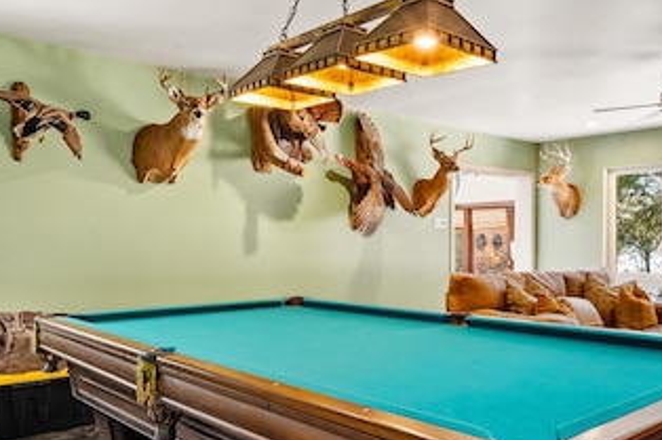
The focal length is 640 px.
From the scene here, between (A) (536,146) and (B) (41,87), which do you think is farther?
(A) (536,146)

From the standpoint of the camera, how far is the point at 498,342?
2275 mm

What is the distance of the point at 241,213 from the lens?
18.0 feet

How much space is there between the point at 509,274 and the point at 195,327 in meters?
3.31

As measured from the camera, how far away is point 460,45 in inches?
83.6

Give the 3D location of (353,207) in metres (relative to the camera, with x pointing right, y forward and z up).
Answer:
(0.24, 6.20, 0.11)

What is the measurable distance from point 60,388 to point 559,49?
156 inches

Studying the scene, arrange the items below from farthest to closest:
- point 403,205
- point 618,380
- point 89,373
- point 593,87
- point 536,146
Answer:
point 536,146 > point 403,205 > point 593,87 > point 89,373 > point 618,380

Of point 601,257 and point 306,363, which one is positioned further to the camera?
point 601,257

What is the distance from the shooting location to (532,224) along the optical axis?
8.19 meters

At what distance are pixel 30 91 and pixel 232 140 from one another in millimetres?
1480

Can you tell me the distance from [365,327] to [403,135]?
4.39 metres

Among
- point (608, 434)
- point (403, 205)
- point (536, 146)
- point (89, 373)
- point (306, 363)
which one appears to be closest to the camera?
point (608, 434)

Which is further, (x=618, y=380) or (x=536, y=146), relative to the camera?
(x=536, y=146)

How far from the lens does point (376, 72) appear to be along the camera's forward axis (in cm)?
256

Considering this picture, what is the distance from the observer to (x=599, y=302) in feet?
18.2

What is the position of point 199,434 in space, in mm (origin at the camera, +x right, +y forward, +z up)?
(-384, 1932, -643)

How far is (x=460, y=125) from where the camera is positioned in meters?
7.14

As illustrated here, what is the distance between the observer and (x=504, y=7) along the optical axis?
363 centimetres

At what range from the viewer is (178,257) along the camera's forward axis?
5.10 m

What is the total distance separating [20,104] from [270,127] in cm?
181

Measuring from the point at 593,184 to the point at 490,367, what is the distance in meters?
6.49

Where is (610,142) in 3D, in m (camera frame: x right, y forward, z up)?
(3.36, 7.43, 0.94)
